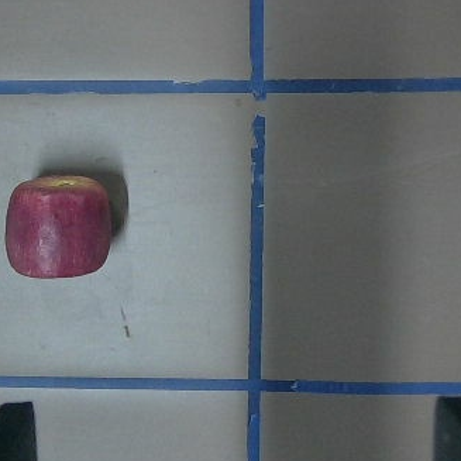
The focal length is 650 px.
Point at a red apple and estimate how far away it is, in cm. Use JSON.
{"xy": [58, 214], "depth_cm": 43.9}
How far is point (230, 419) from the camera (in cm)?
53.0
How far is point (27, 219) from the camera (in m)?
0.440
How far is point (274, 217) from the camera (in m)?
0.501
